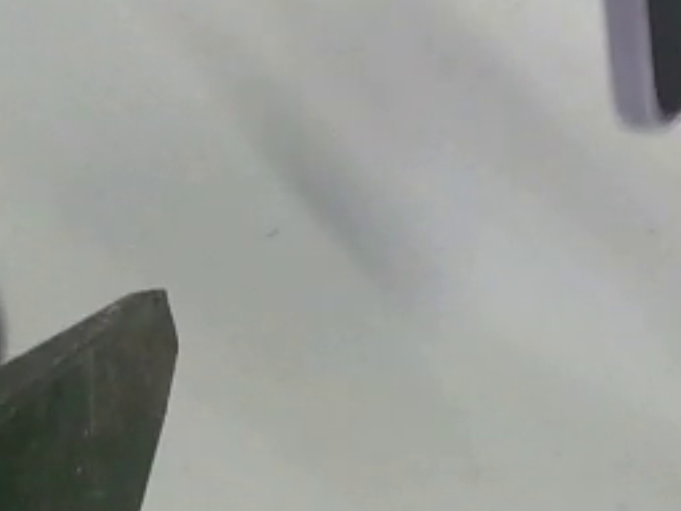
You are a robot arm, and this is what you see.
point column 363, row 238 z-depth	44.3 centimetres.
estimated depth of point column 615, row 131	52.3 centimetres.
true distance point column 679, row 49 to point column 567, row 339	20.2 centimetres.
